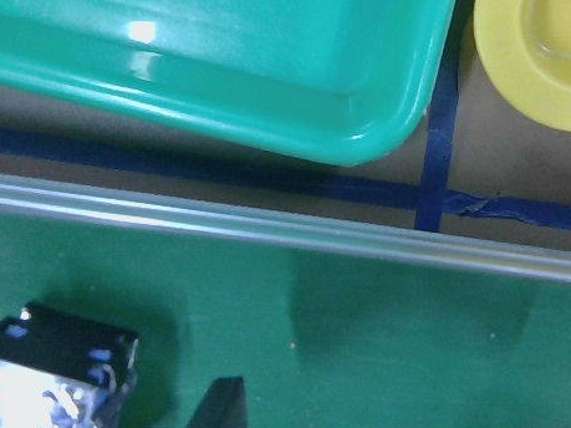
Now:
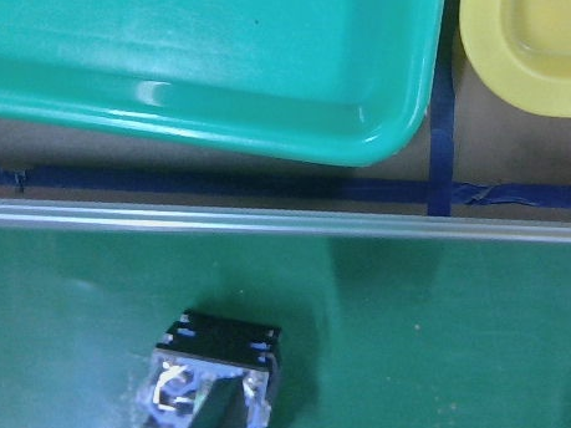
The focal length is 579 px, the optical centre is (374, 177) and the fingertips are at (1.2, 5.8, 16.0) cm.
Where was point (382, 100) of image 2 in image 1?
[377, 93]
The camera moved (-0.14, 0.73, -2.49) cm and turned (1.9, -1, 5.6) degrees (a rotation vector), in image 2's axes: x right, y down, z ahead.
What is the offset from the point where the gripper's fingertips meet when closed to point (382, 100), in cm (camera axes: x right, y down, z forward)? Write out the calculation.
Match in image 1: (377, 93)
Lens distortion: small
With the camera's turn undone = (377, 93) rotated by (-1.9, 1, -5.6) degrees = (380, 112)
Parallax in y = 112 − 100 = 12 px
Pixels from centre = 112 − 177 = -65 px
Depth = (focal length × move down − pixels from centre × move ahead) ÷ parallax = (579 × 0.73 − (-65) × (-2.49)) ÷ 12 = (422.67 − 161.85) ÷ 12 = 260.82 ÷ 12 = 21.7 cm
Right of the camera = (x − centre x) × depth ÷ focal length = (382 − 374) × 21.7 ÷ 579 = 0.3 cm
Down from the camera = (y − centre y) × depth ÷ focal length = (100 − 177) × 21.7 ÷ 579 = -2.9 cm
Offset = (right, down, depth) − fingertips = (0.3, -2.9, 21.7) − (1.2, 5.8, 16.0) = (-0.9, -8.7, 5.7) cm
Between the fingers? no
